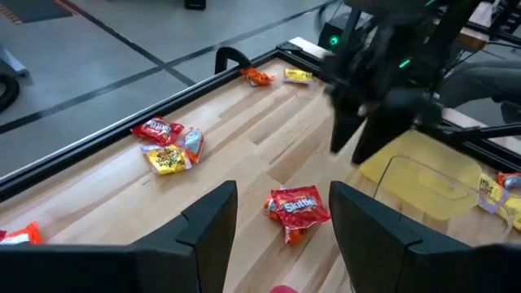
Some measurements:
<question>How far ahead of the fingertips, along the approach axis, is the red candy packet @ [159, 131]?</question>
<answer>Around 0.360 m forward.</answer>
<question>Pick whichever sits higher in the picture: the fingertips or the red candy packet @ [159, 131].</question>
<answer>In the picture, the red candy packet @ [159, 131] appears higher than the fingertips.</answer>
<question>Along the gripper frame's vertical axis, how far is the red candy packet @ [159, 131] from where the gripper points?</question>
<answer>The gripper should go 0.077 m down.</answer>
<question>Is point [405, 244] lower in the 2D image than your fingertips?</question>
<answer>Yes.</answer>
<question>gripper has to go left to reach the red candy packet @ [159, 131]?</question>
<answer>Yes</answer>
